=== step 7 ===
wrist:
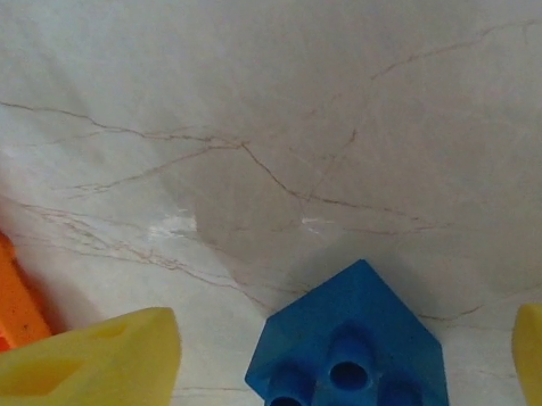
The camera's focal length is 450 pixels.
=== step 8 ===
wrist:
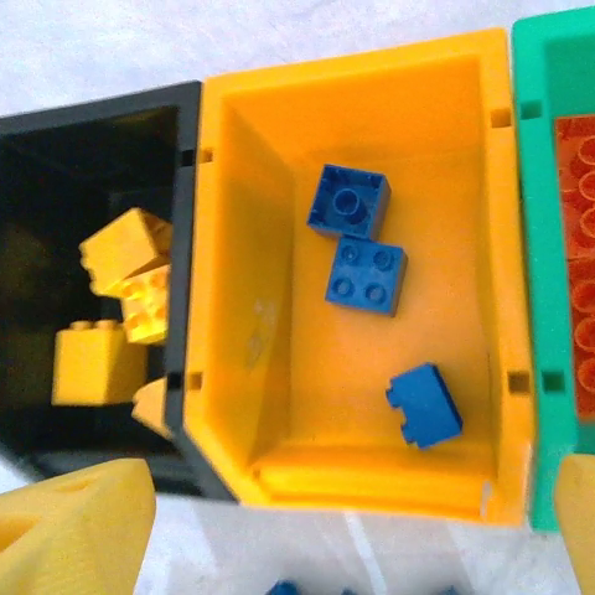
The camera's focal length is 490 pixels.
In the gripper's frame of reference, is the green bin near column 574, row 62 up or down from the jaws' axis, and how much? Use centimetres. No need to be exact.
up 7 centimeters
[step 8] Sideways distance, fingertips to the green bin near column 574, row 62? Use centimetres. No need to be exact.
right 8 centimeters
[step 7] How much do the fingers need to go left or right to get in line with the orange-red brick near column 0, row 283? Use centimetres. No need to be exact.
left 8 centimeters
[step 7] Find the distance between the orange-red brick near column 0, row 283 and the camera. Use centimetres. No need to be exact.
11 centimeters
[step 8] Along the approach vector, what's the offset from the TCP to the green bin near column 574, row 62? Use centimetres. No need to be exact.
13 centimeters
